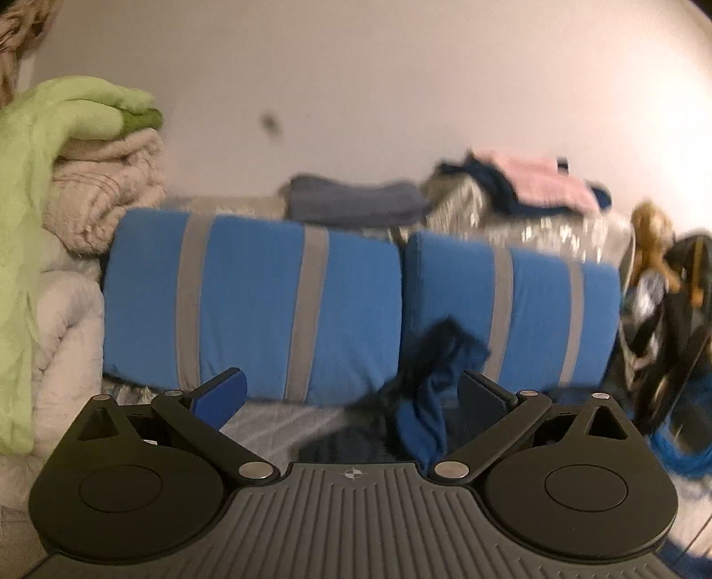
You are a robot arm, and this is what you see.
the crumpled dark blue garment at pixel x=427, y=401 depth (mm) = 479
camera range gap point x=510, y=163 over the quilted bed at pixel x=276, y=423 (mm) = 142
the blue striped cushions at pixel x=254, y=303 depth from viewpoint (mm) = 502
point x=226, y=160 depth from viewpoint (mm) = 733
